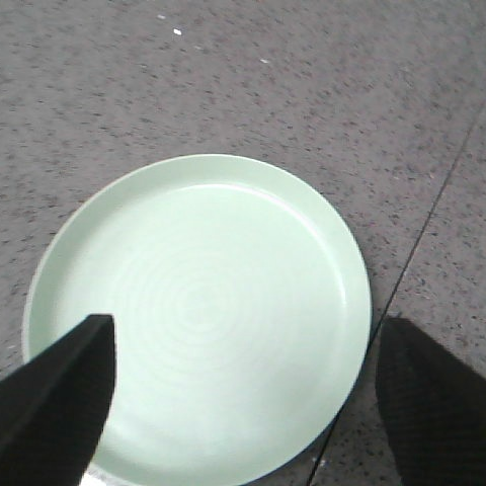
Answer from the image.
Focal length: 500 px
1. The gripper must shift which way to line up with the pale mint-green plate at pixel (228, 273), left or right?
Left.
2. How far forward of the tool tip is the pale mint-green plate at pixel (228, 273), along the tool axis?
Approx. 171 millimetres.
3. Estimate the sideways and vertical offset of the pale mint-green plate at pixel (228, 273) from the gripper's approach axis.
Left by 11 millimetres, then down by 65 millimetres.
